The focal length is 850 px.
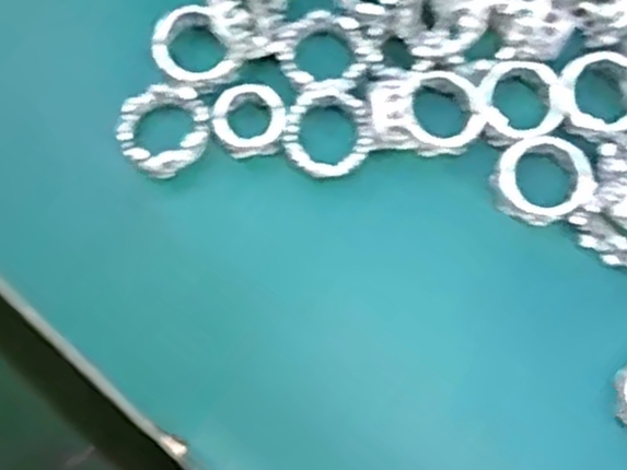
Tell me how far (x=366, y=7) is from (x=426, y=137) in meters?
0.050

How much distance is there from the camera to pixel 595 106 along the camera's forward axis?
28.4 cm

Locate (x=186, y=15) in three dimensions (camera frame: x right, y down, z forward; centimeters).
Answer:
(-4.3, -7.4, 28.6)

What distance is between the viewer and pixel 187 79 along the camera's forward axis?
0.918ft

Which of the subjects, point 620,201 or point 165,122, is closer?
point 620,201

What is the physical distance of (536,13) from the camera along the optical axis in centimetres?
27.0

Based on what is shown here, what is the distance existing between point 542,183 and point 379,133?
0.060m

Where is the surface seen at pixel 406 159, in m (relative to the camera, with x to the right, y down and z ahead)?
(0.031, -0.025, 0.284)

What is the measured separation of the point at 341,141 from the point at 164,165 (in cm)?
6.0

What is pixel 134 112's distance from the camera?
27.8 centimetres

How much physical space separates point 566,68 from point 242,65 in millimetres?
108

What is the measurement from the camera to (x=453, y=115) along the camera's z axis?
0.284 m

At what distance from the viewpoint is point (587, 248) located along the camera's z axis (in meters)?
0.274

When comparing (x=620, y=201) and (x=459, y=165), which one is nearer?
(x=620, y=201)

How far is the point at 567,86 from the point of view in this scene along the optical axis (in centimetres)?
27.8

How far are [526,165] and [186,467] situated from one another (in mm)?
148

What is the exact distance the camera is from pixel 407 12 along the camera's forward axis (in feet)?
0.912

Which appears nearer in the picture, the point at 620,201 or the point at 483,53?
the point at 620,201

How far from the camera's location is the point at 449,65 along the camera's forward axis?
0.920 ft

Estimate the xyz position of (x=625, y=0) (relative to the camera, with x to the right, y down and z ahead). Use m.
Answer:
(0.102, -0.076, 0.275)

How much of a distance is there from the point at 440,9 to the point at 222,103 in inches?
3.08
